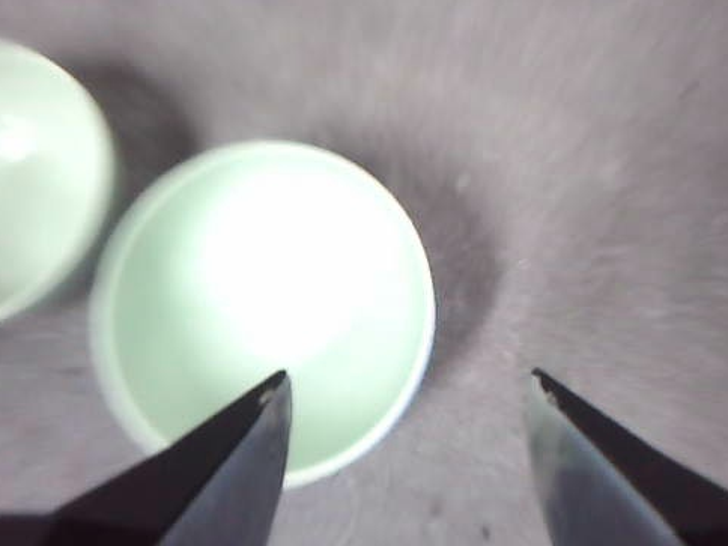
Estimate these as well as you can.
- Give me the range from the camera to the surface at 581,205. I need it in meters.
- 0.328 meters
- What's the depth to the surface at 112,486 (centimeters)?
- 9.0 centimeters
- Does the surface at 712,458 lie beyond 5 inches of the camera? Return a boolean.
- True
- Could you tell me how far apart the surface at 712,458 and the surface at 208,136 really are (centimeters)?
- 29.4 centimeters
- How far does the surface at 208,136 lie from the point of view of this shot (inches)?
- 14.4 inches
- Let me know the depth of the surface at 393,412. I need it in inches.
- 10.7 inches
